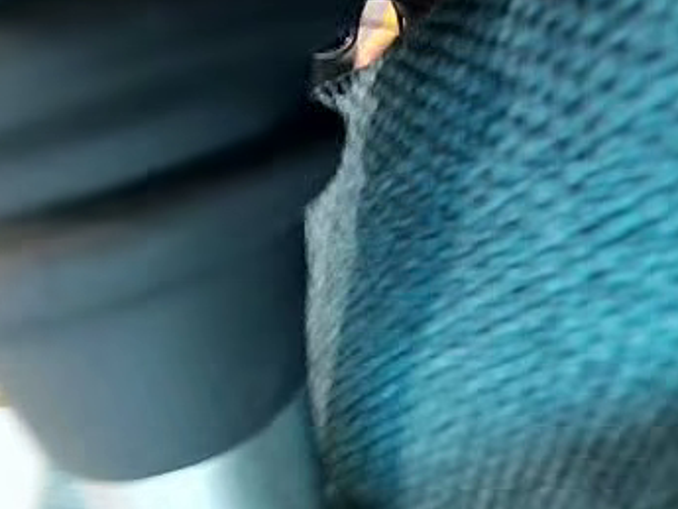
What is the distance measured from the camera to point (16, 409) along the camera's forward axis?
6.8cm

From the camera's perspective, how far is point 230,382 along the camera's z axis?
67mm

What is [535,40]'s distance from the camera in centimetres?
6.9

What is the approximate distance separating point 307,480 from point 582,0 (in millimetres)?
67

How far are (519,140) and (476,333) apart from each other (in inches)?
0.98

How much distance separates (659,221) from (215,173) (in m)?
0.044

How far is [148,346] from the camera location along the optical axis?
0.061 meters

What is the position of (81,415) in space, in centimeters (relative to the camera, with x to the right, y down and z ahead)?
(-2.6, 1.7, 6.5)

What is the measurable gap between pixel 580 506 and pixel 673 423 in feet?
0.048

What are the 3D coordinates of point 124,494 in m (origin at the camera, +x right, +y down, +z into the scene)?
(-0.024, 0.028, 0.072)

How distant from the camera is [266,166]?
2.30 inches

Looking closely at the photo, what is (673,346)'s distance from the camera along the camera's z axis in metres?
0.059

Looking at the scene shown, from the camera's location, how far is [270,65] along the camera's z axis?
56 millimetres

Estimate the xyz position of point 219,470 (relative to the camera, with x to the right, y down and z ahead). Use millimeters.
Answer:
(-14, 25, 72)

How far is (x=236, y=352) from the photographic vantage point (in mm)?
65

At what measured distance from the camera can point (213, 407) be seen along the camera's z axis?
0.068 m

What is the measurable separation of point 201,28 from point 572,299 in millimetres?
48
